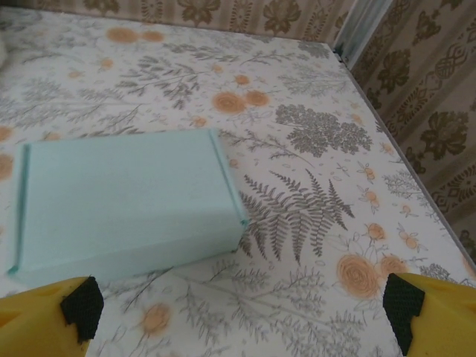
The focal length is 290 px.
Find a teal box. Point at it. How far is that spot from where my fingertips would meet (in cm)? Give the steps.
Where the fingertips would meet: pixel (243, 288), depth: about 9.3 cm
Teal box: pixel (109, 207), depth: about 20.0 cm
Ahead = object depth - fingertip depth = 20.0 - 9.3 = 10.7 cm
Right of the fingertips: about -9.1 cm
Down from the fingertips: about -1.5 cm
Straight-line distance = sqrt(ahead^2 + right^2 + down^2) = sqrt(10.7^2 + (-9.1)^2 + (-1.5)^2) = 14.1 cm
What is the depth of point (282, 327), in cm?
22.0
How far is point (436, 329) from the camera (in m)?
0.071
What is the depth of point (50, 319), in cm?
7.0
